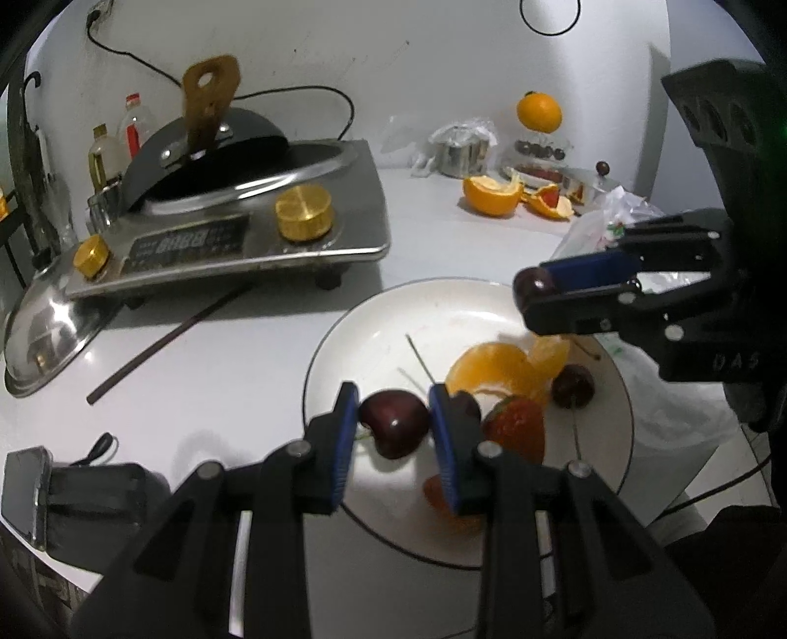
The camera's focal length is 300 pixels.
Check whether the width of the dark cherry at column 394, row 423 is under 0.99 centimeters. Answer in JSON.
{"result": false}
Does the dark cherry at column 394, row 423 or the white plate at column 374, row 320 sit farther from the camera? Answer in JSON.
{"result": "white plate"}
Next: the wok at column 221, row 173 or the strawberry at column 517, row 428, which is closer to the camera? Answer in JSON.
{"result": "strawberry"}
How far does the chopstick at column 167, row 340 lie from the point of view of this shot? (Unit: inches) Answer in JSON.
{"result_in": 8.2}
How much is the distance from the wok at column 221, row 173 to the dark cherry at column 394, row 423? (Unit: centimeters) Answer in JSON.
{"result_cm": 32.3}
